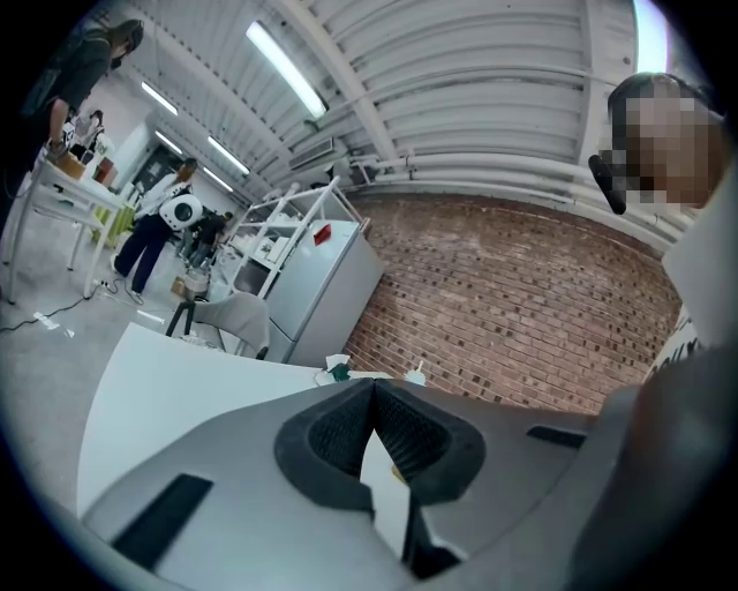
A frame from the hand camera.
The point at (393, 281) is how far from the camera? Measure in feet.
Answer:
About 5.1 ft
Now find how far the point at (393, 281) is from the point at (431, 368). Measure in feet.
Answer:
About 2.6 ft
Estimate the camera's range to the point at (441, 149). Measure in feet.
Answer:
About 5.1 ft
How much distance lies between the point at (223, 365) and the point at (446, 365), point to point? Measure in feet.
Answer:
About 4.0 ft
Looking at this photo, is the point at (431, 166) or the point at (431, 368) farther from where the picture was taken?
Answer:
The point at (431, 166)
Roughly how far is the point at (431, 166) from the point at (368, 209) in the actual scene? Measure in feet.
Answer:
About 3.1 ft
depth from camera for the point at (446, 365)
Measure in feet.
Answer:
About 3.6 ft
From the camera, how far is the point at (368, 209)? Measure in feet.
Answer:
About 7.1 ft
